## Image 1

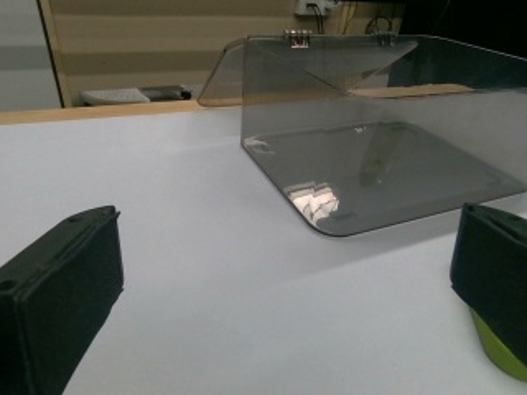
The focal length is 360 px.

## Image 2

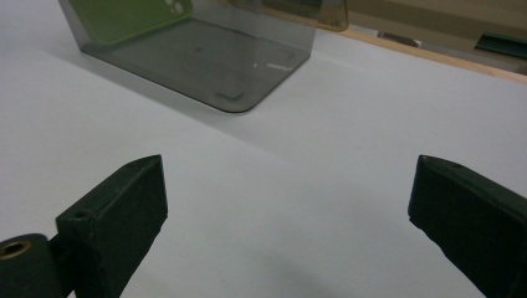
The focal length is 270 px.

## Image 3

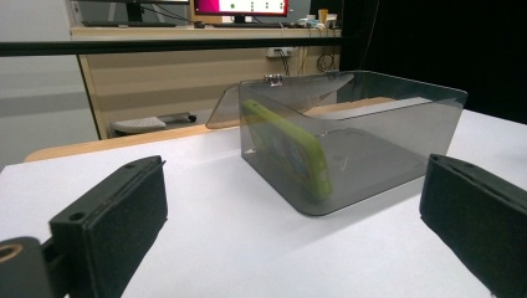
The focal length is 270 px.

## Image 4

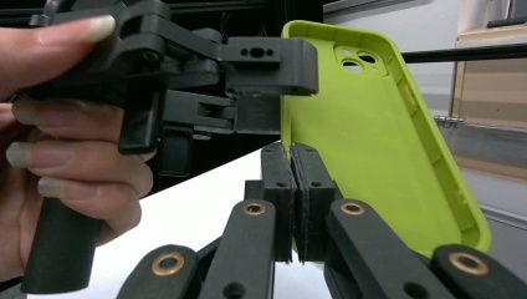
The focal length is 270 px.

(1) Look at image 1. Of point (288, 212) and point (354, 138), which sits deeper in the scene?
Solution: It's point (288, 212).
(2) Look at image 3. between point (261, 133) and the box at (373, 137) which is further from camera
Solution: Point (261, 133) is the farther one.
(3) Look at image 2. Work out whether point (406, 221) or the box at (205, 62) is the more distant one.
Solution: Looks like the box at (205, 62).
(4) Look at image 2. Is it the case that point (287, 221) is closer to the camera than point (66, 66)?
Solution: Yes
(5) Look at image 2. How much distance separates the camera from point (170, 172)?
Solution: Estimated at 7.2 inches.
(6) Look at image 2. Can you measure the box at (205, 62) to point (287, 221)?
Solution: Approximately 5.2 inches.
